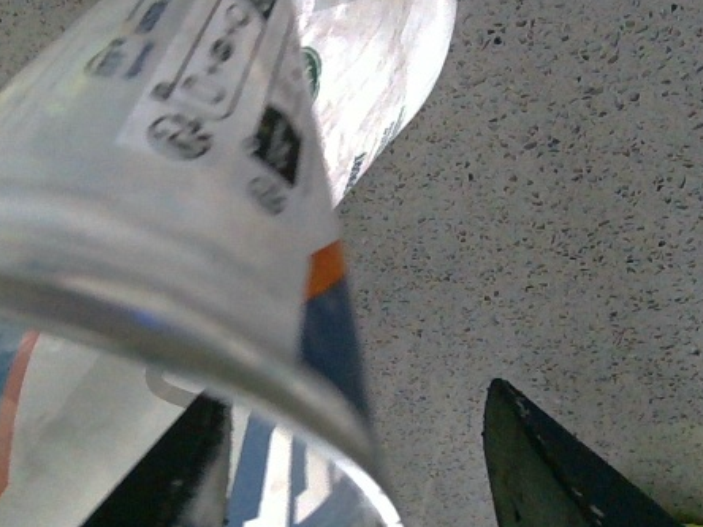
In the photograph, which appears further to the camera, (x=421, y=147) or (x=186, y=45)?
(x=421, y=147)

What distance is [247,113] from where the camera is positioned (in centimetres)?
8.4

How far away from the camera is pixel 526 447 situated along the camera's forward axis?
0.281ft

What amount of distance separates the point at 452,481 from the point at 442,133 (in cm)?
21.6

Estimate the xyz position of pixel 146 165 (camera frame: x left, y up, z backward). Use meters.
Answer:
(0.024, 0.011, -0.071)

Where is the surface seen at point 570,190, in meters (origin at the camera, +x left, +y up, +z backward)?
(-0.082, 0.027, -0.247)

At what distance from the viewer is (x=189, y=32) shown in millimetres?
87

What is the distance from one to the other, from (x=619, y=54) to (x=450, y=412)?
194 mm

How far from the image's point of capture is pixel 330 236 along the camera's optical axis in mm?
87

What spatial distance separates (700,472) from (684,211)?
0.142 m

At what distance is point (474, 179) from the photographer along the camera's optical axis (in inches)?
10.07

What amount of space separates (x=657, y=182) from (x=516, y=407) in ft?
0.569

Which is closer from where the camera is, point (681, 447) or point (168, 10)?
point (168, 10)

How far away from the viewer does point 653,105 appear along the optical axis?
8.71 inches

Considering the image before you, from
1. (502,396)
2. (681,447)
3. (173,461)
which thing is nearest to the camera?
(173,461)

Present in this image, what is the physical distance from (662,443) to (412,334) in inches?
4.92

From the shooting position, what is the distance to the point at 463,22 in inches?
8.77

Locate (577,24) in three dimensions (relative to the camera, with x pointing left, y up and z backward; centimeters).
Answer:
(-7.3, 7.8, -21.4)

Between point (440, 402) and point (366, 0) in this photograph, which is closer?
point (366, 0)

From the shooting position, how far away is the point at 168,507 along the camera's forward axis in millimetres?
69

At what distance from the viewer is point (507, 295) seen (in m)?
0.283

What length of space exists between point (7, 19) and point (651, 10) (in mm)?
265

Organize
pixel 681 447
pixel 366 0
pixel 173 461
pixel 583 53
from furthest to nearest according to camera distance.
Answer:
pixel 681 447, pixel 583 53, pixel 366 0, pixel 173 461
